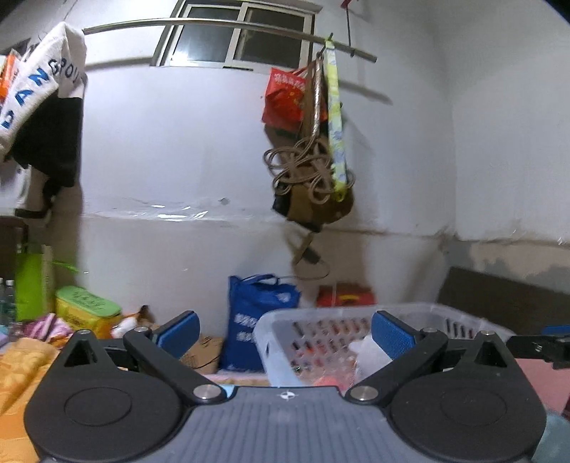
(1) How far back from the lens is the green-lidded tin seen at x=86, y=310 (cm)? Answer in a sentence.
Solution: In camera coordinates, the green-lidded tin seen at x=86, y=310 has a depth of 75.8 cm.
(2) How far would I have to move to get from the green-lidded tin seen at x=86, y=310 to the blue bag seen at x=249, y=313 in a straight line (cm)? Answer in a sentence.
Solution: The distance of the green-lidded tin seen at x=86, y=310 from the blue bag seen at x=249, y=313 is about 62.9 cm.
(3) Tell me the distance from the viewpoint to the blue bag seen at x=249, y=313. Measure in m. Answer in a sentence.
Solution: The camera sees the blue bag seen at x=249, y=313 at a depth of 0.925 m.
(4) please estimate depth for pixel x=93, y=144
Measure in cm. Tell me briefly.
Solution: Pixel x=93, y=144 lies at roughly 84.0 cm from the camera.
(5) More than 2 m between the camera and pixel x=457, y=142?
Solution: no
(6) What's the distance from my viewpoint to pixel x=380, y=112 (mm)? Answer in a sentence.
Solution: From the viewpoint of this photo, pixel x=380, y=112 is 1102 mm away.
